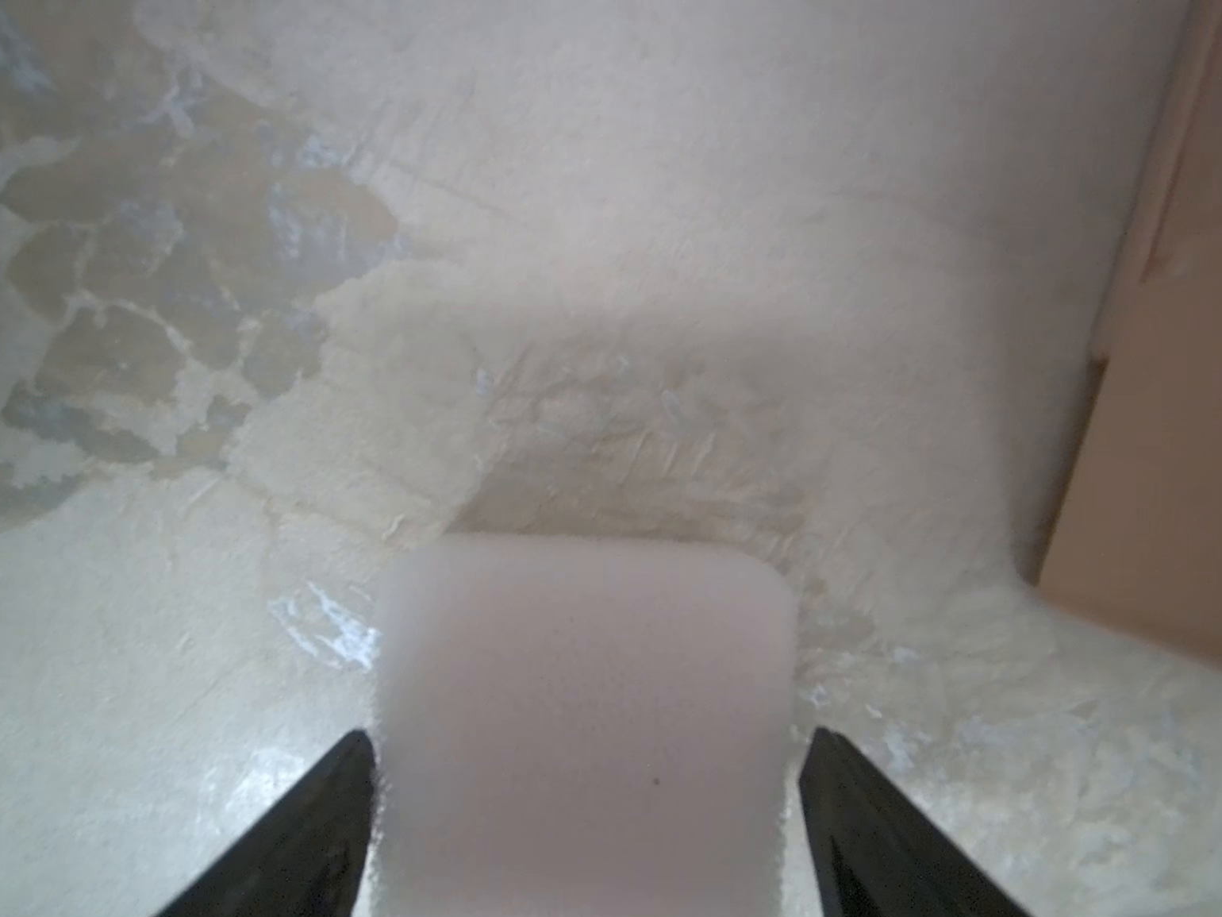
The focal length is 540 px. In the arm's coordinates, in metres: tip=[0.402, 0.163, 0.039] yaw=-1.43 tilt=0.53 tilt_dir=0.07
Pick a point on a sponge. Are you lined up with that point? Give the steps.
Sponge: at (584, 689)
Going straight down, the gripper lands at: (596, 777)
Gap right in the picture ~ -0.003 m
Gap up in the picture ~ 0.017 m
Picture right, in the arm's axes = (cos(yaw), sin(yaw)) = (cos(-1.43), sin(-1.43)) = (0.140, -0.990)
Picture up, in the arm's axes = (-sin(yaw), cos(yaw)) = (0.990, 0.140)
Move = gap right * picture right + gap up * picture up = -0.003 * (0.140, -0.990) + 0.017 * (0.990, 0.140) = (0.016, 0.005) m
Target = tip + move = (0.402, 0.163) + (0.016, 0.005) = (0.418, 0.168) m
Distance to move = sqrt(0.016**2 + 0.005**2) = 0.017 m
Lined up (within 0.02 m)? 0.017 < 0.02, so yes
